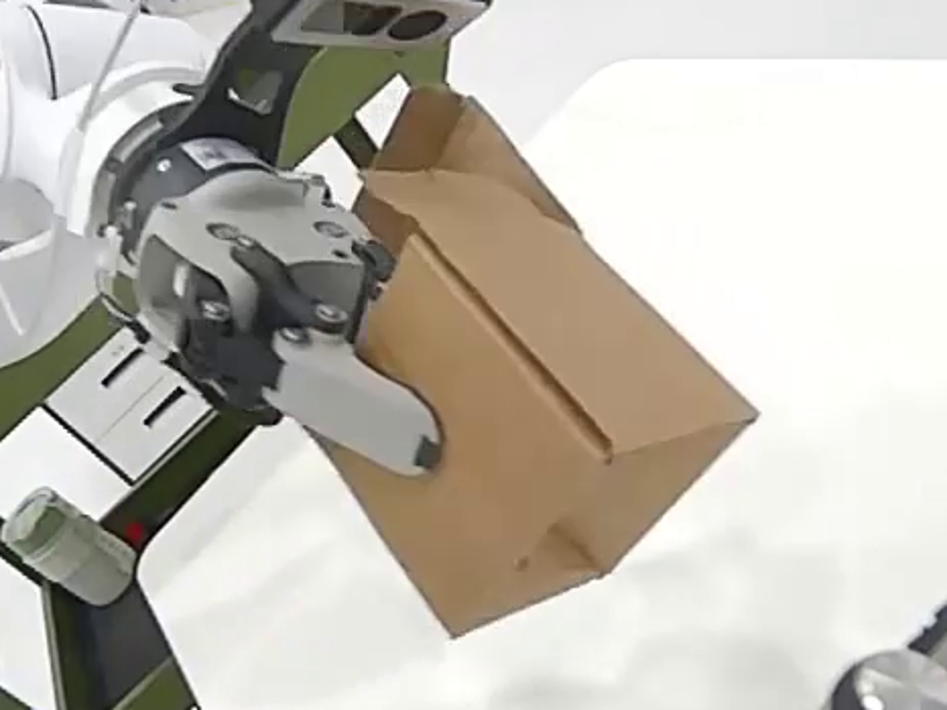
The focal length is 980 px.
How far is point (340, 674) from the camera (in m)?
0.57
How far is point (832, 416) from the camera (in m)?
0.46
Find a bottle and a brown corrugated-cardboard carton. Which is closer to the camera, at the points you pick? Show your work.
Bottle: pixel (49, 534), depth: about 101.7 cm
Brown corrugated-cardboard carton: pixel (572, 407), depth: about 23.9 cm
Comparison: 23.9 < 101.7
Closer to the camera: brown corrugated-cardboard carton
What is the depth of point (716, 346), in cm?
54.1
